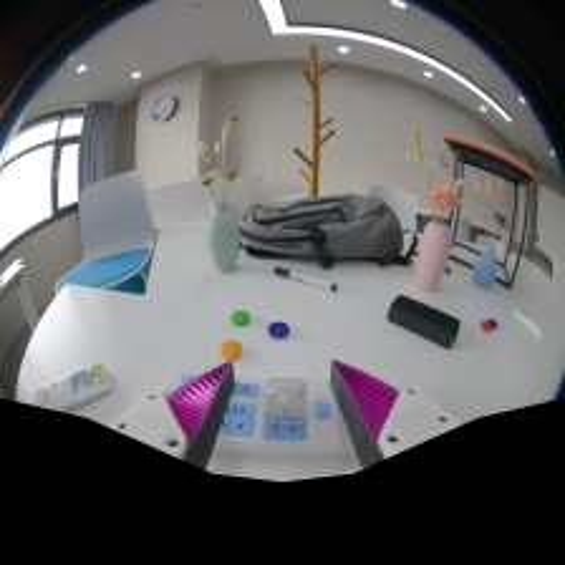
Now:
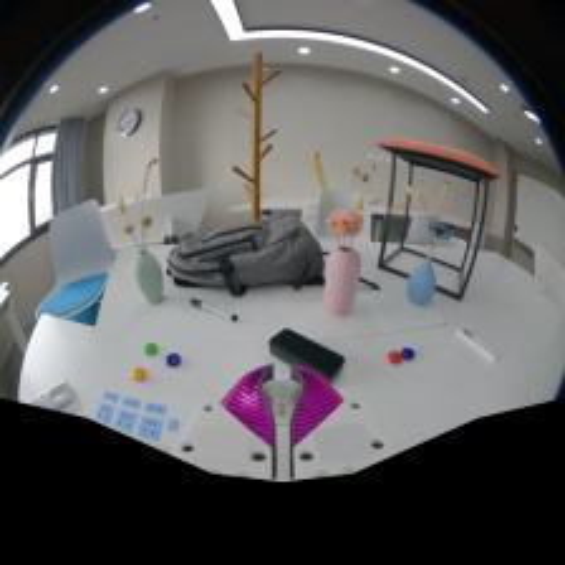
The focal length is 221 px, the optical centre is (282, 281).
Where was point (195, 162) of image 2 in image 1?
[234, 152]
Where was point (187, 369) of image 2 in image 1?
[300, 340]
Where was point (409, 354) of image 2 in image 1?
[493, 324]
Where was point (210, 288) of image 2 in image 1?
[293, 259]
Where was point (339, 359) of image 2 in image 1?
[456, 323]
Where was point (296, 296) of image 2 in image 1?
[384, 272]
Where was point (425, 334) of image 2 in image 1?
[496, 311]
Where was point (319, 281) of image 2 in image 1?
[400, 260]
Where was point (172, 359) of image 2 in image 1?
[276, 329]
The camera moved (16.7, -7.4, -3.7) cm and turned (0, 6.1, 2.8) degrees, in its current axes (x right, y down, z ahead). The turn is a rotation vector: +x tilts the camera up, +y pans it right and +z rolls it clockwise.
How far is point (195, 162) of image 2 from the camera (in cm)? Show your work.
In image 1: (234, 152)
Lens distortion: too large to triangulate
Depth by eye ≈ 226.5 cm
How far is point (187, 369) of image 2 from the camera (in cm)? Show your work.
In image 1: (300, 340)
Lens distortion: too large to triangulate
Depth by eye ≈ 34.7 cm
